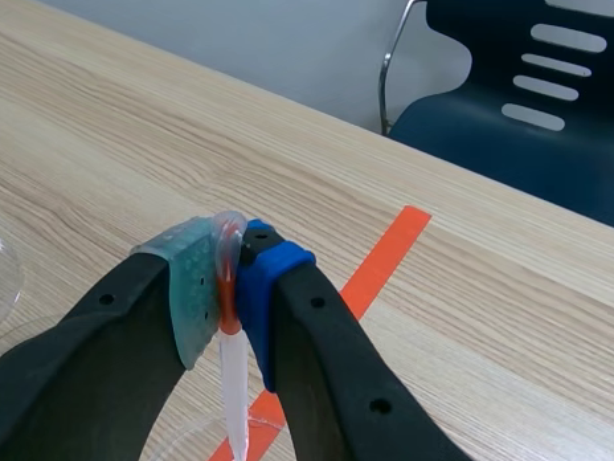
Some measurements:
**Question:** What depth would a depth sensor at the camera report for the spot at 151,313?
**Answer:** About 9.0 centimeters.

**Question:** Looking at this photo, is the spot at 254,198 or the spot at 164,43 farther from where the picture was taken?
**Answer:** The spot at 164,43.

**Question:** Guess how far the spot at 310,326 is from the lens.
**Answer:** About 8.1 centimeters.

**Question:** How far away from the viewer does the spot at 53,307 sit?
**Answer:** About 30.4 centimeters.

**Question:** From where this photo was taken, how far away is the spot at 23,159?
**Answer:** About 39.3 centimeters.

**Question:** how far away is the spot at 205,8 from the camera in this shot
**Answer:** About 97.1 centimeters.

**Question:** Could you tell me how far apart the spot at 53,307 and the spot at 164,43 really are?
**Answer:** About 85.8 centimeters.

